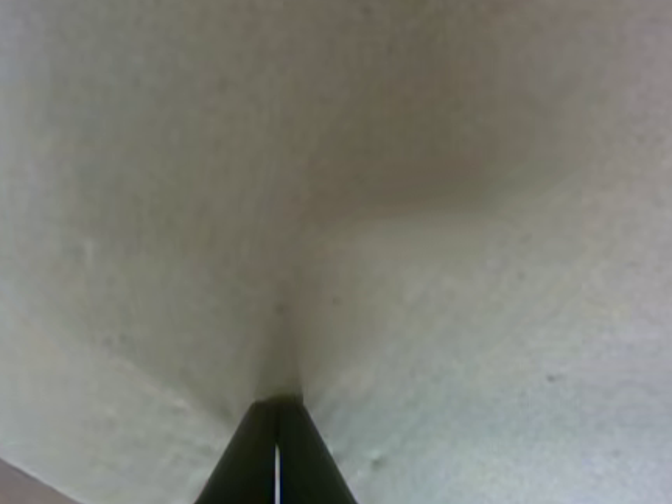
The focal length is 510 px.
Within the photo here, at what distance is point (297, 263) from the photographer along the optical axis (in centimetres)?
8.2

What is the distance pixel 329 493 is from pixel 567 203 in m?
0.053

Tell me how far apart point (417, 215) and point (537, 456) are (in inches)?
1.95

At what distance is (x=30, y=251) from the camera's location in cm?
8.2

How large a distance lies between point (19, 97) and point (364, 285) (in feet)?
0.204

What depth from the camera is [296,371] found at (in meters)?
0.089

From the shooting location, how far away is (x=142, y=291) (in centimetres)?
8.4

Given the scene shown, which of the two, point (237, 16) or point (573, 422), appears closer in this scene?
point (237, 16)

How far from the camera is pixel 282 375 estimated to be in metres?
0.089

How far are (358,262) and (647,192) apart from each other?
0.042 m

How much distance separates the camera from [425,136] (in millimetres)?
74

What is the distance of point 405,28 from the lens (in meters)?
0.069

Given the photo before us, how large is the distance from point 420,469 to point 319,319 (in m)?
0.035

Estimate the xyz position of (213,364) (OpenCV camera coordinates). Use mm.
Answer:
(-22, 20, 89)

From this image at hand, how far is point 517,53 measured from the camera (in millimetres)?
71

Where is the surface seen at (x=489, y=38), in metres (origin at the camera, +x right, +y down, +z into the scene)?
(0.020, -0.029, 0.070)

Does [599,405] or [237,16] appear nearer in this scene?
[237,16]

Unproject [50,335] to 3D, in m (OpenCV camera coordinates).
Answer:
(-0.052, 0.015, 0.087)

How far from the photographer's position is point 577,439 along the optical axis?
0.092 meters
